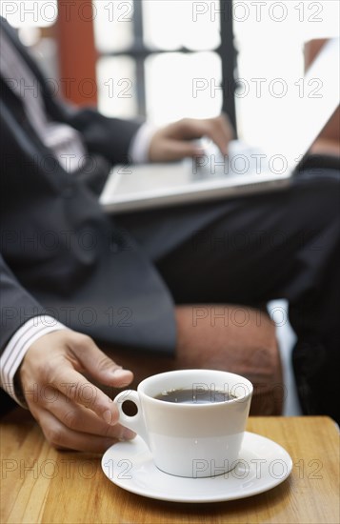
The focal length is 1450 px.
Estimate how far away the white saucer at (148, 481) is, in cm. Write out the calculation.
Edge pixels: (104, 473), (292, 464)
Real size ≈ 14.9 cm
Size in pixels = √((292 − 104)² + (473 − 464)²) = 188 px
Depth = focal length × real size ÷ size in pixels = 1450 × 14.9 ÷ 188 = 114.9 cm
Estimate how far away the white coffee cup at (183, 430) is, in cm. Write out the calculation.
Edge pixels: (114, 401), (251, 401)
Real size ≈ 10.8 cm
Size in pixels = 251 − 114 = 137 px
Depth = focal length × real size ÷ size in pixels = 1450 × 10.8 ÷ 137 = 114.3 cm
